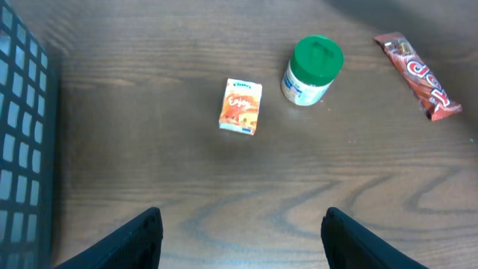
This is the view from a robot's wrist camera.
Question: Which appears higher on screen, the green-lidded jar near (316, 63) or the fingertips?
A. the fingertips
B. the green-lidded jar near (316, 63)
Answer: B

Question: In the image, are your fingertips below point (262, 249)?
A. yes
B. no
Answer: B

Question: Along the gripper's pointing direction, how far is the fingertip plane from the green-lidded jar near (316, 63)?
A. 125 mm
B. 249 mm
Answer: B

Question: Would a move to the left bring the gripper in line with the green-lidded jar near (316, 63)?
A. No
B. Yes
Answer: A

